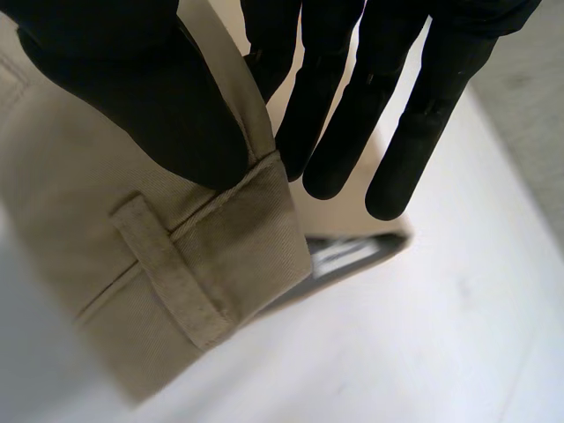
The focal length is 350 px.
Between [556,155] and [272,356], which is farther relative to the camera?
[556,155]

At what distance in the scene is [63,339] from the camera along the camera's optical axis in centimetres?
16.3

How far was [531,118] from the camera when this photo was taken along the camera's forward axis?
60.2 centimetres

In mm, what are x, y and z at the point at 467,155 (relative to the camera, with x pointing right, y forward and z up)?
(282, 515, 79)

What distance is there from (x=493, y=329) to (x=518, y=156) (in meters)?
0.40

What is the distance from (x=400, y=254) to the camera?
1.064 ft

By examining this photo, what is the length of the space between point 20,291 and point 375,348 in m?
0.23

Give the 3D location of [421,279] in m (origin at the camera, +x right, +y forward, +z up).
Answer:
(0.136, 0.329, -0.068)

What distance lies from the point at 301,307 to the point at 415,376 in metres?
0.12

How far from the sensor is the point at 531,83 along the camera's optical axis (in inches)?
23.15

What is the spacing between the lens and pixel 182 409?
0.18 metres

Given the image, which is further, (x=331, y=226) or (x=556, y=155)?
(x=556, y=155)

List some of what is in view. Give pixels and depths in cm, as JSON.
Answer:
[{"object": "pale label", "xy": [344, 256], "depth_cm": 27.9}]

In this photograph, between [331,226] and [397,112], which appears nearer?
[331,226]

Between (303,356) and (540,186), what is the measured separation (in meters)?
0.62

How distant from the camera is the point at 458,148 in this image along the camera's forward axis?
1.647 ft

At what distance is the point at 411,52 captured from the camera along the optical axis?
0.53 meters

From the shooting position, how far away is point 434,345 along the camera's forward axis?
30.6 centimetres
